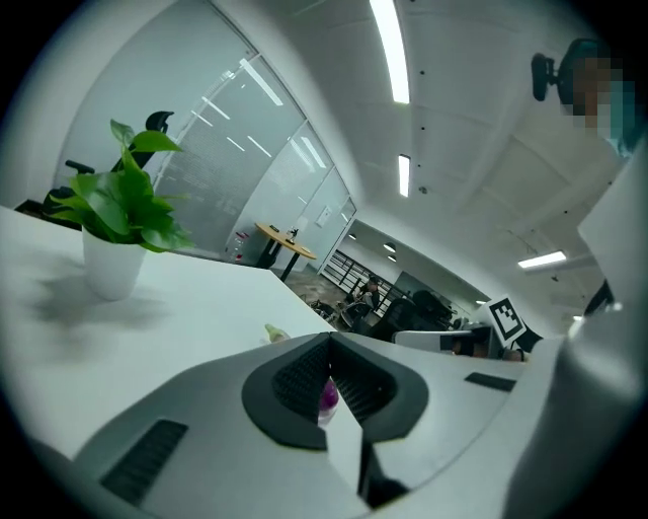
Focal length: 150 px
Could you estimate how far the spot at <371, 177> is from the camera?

355.5 centimetres.

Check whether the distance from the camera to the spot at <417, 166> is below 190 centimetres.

No.

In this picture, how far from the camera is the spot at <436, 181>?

273.5 centimetres.

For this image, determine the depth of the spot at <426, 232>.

352.6 centimetres.

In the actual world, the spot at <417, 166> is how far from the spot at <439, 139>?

93.3 centimetres.

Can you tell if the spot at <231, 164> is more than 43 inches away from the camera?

Yes.

